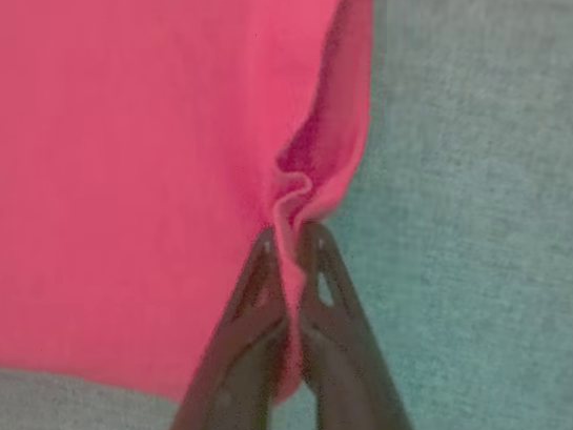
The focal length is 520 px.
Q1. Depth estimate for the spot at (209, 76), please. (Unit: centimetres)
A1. 12.4 centimetres

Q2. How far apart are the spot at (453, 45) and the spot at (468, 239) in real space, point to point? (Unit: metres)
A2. 0.047 metres

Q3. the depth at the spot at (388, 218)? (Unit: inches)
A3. 5.1 inches

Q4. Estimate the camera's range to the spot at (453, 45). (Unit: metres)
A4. 0.124 metres

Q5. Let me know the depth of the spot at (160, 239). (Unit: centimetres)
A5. 12.9 centimetres

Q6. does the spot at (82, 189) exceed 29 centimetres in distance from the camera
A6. No

